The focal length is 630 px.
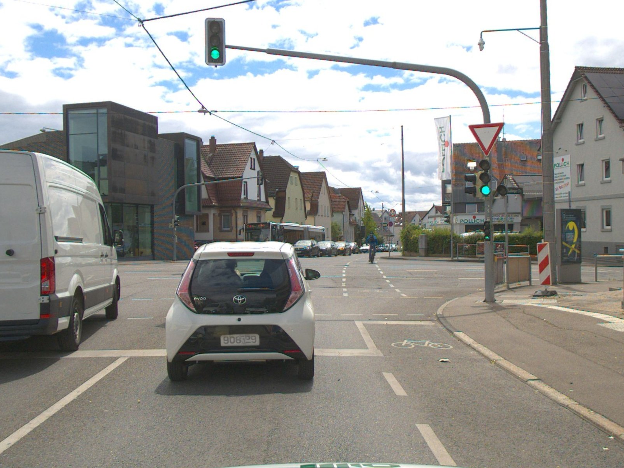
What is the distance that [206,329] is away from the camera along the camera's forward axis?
21.0ft

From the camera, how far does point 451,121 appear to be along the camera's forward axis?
5278 cm

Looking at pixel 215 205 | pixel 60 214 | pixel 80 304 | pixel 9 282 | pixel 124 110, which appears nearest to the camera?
pixel 9 282

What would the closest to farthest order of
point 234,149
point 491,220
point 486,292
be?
1. point 486,292
2. point 491,220
3. point 234,149

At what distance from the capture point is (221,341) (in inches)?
255

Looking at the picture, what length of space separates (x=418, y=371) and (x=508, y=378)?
1.02 metres

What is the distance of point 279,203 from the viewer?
74006 mm

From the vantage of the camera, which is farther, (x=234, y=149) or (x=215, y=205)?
(x=234, y=149)

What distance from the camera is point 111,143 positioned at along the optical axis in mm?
40443

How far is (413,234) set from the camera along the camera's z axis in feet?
164

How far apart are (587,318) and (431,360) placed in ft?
13.4

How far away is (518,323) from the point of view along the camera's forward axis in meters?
10.7

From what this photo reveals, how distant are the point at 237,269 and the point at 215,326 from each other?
4.21 feet

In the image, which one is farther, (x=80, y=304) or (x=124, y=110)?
(x=124, y=110)

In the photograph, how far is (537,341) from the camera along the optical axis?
9.04m

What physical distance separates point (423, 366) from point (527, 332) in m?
2.90

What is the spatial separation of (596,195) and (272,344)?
42.0 m

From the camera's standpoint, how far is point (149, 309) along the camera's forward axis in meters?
13.9

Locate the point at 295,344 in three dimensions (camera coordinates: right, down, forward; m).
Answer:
(-0.17, 1.06, 6.33)

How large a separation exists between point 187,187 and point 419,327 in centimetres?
3681

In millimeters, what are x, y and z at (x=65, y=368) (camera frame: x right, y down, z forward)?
(-2982, 1548, 7658)

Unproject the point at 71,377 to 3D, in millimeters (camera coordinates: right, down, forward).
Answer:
(-2672, 1519, 7027)

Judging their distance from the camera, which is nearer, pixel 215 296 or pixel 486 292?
pixel 215 296
